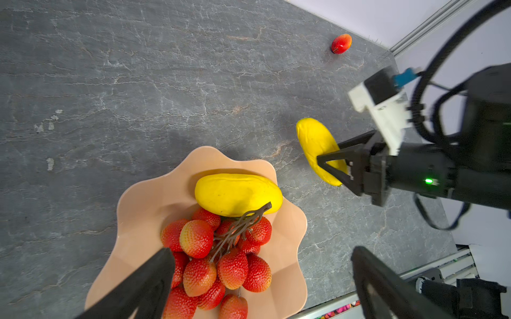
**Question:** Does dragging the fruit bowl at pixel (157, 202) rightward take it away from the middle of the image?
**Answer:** no

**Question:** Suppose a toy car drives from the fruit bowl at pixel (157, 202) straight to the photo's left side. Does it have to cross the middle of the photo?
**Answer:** no

